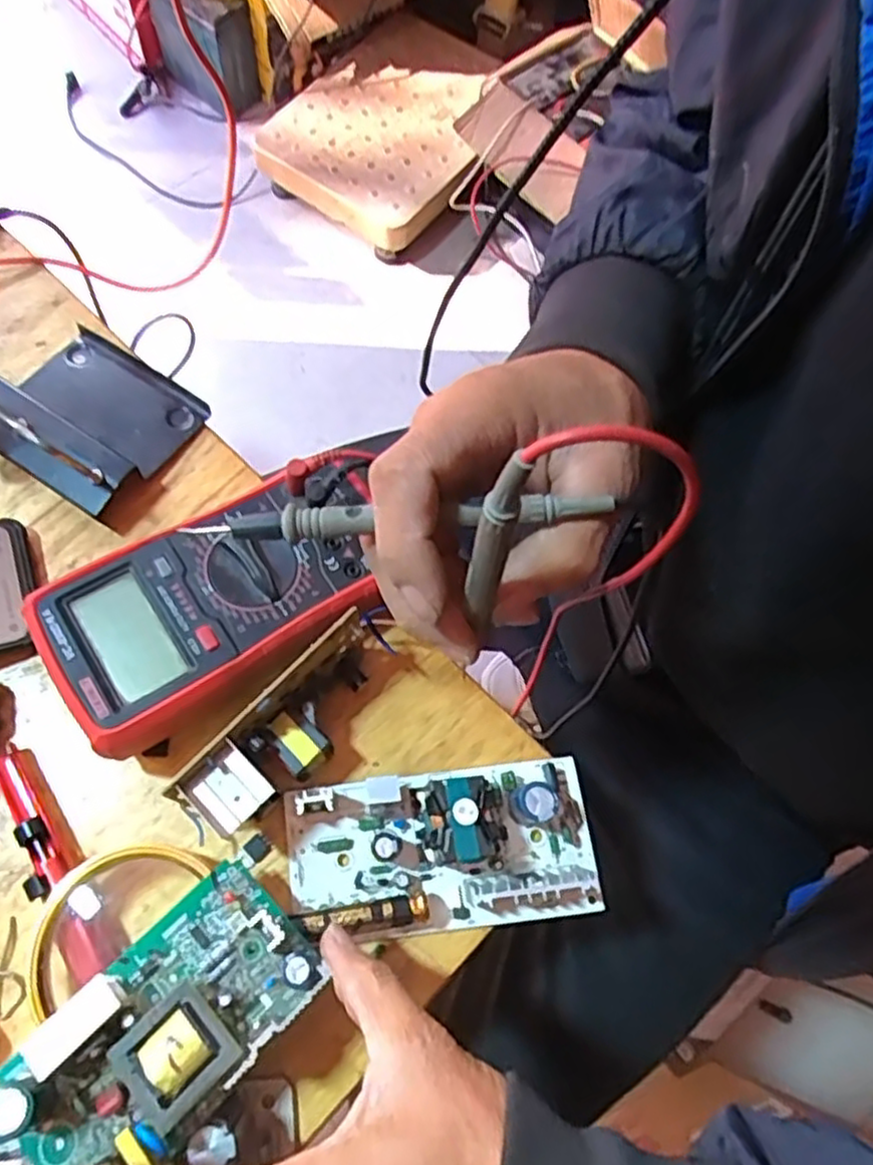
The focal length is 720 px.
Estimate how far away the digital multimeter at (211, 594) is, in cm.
36.7
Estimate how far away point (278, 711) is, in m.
0.327
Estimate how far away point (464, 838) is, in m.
0.314
